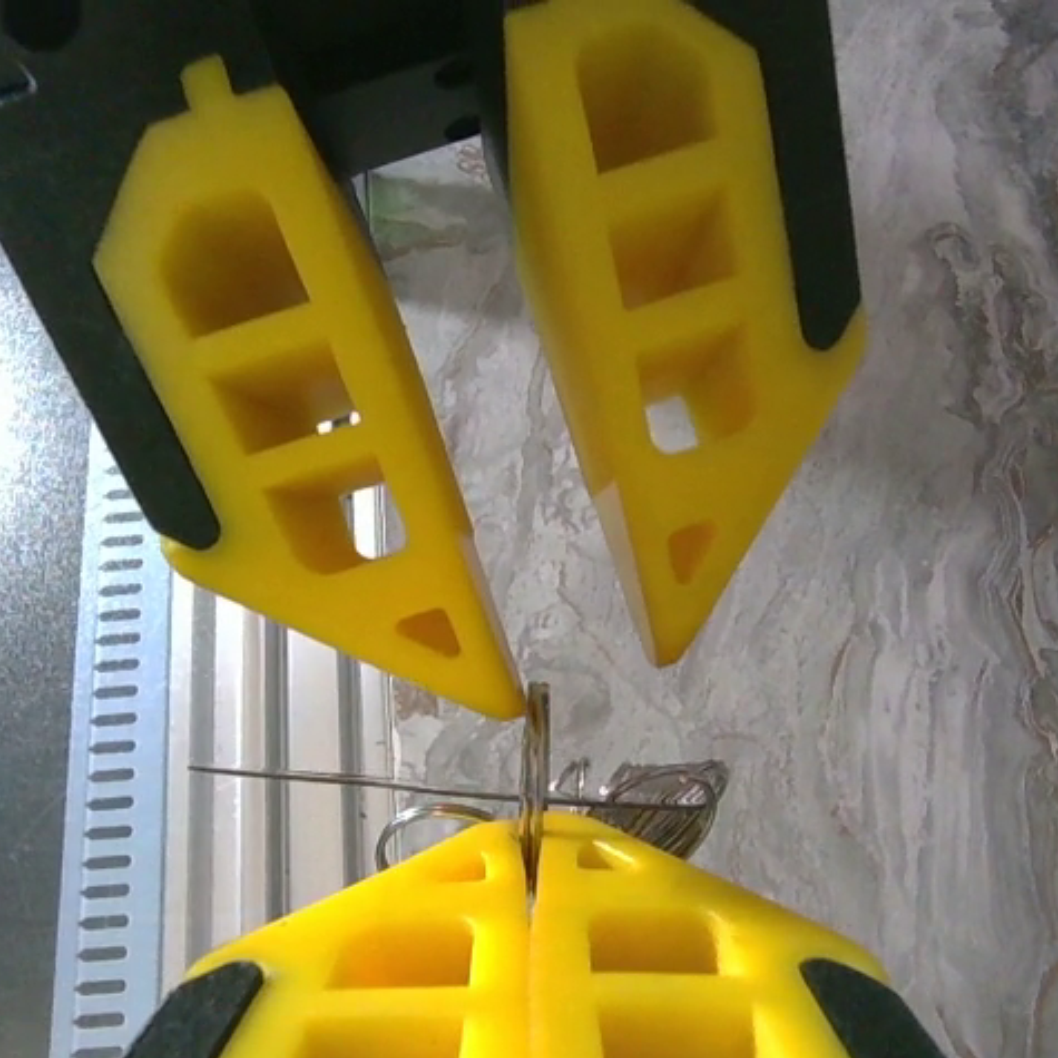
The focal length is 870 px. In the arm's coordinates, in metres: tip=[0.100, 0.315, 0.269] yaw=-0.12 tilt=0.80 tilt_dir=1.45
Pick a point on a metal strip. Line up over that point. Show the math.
Metal strip: pixel (112, 840)
Spot straight below the gripper: (531, 862)
Gap right in the picture ≈ -0.162 m
Gap up in the picture ≈ 0.011 m
Picture right, in the arm's axes = (cos(yaw), sin(yaw)) = (cos(-0.12), sin(-0.12)) = (0.993, -0.120)
Picture up, in the arm's axes = (-sin(yaw), cos(yaw)) = (0.120, 0.993)
Move = gap right * picture right + gap up * picture up = -0.162 * (0.993, -0.120) + 0.011 * (0.120, 0.993) = (-0.160, 0.030) m
Goal = tip + move = (0.100, 0.315) + (-0.160, 0.030) = (-0.060, 0.345) m
Length of the move = sqrt((-0.160)^2 + 0.030^2) = 0.163 m
Lined up before the move (within 0.02 m)? 0.163 >= 0.02, so no
